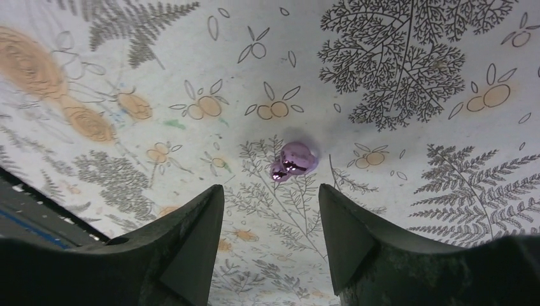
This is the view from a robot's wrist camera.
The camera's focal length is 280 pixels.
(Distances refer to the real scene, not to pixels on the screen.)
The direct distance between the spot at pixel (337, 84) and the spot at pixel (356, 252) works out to 75 millimeters.
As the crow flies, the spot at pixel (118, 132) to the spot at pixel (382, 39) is 154 millimeters.
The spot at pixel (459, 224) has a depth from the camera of 185 millimeters.
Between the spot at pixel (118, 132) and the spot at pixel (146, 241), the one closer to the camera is the spot at pixel (146, 241).
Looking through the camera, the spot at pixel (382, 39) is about 109 millimeters away.
